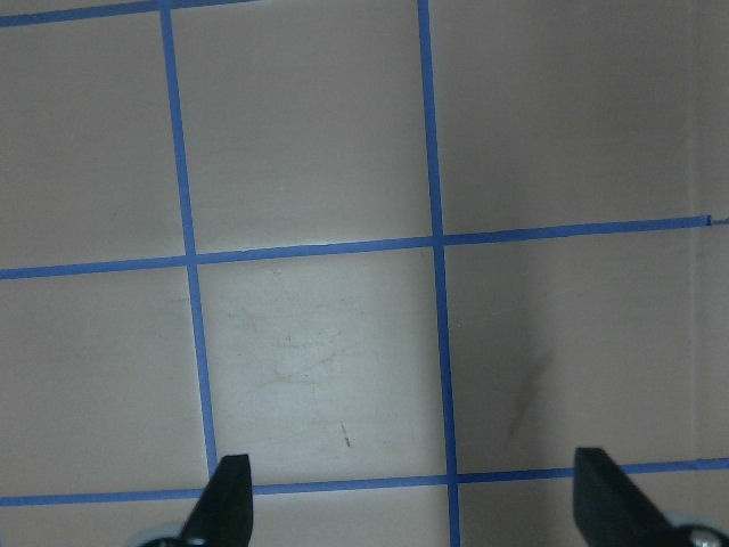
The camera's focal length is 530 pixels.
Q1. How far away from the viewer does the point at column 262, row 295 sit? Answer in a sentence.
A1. The estimated depth of the point at column 262, row 295 from the camera is 0.517 m.

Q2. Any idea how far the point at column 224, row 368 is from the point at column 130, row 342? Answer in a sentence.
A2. The distance of the point at column 224, row 368 from the point at column 130, row 342 is about 0.098 m.

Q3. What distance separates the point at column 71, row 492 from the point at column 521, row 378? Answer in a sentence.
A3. A straight line from the point at column 71, row 492 to the point at column 521, row 378 would be 0.475 m long.

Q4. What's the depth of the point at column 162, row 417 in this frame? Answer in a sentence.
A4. The image puts the point at column 162, row 417 at a depth of 0.534 m.

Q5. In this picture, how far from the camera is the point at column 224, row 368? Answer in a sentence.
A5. Along the camera's viewing axis, the point at column 224, row 368 is 0.526 m out.

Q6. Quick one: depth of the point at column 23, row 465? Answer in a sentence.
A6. The estimated depth of the point at column 23, row 465 from the camera is 0.544 m.

